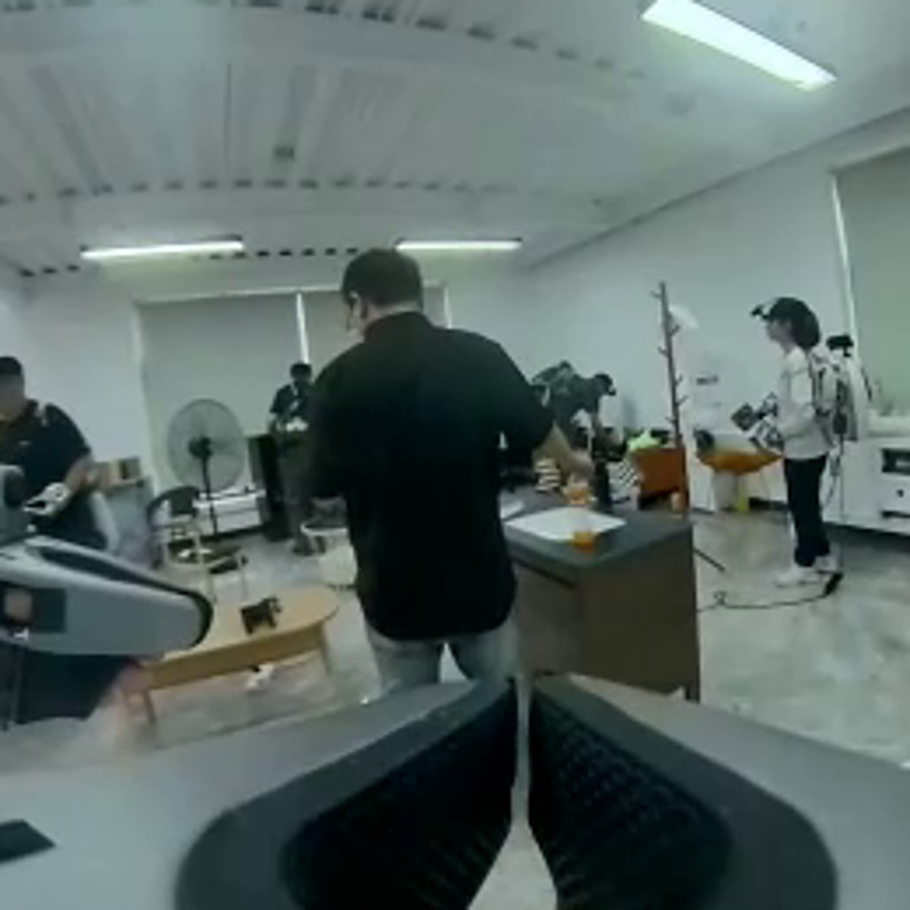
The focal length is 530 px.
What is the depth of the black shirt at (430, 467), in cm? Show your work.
Actual span ≈ 70.4 cm
Endpoints: (430, 323), (430, 638)
Apparent span = 638 - 323 = 315 px
Depth = focal length · actual span / apparent span = 530 · 70.4 / 315 = 118.5 cm
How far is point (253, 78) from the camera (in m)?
2.145
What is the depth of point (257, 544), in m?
4.529
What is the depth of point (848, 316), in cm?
344.3
